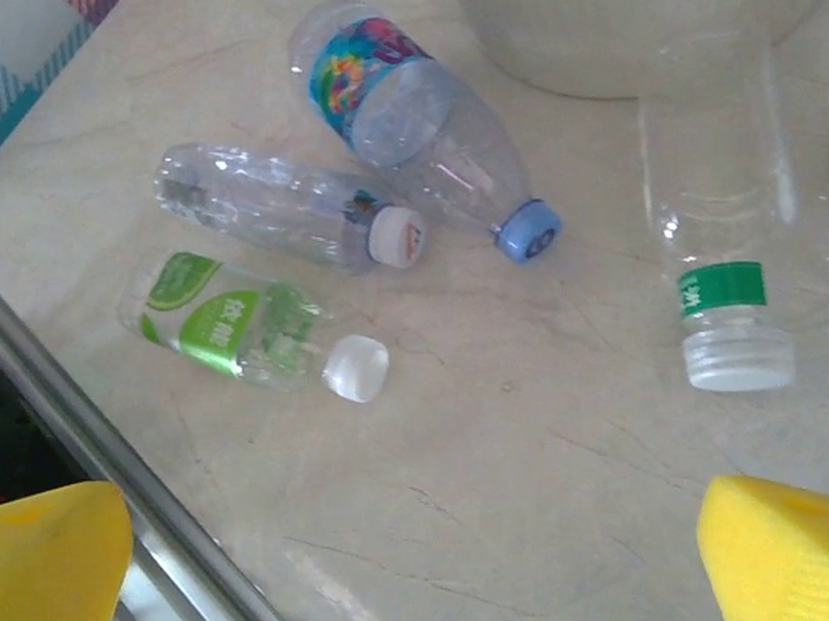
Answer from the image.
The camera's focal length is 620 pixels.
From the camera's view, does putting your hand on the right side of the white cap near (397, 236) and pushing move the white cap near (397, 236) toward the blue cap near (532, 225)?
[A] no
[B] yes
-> [A]
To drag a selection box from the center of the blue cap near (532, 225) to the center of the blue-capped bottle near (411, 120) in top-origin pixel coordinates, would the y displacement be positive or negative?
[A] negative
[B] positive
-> [A]
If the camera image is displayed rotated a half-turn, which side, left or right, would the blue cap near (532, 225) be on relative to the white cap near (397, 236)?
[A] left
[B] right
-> [A]
